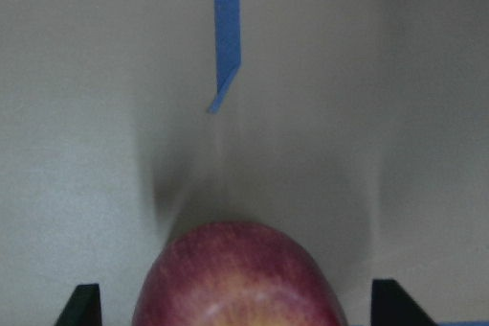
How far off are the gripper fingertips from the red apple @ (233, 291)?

0.032 m.

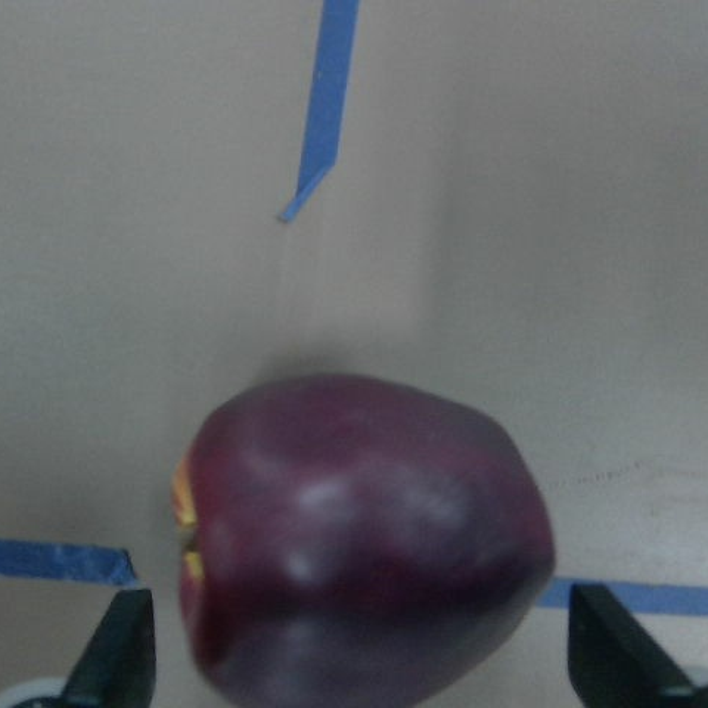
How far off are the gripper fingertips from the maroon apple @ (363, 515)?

0.033 m.

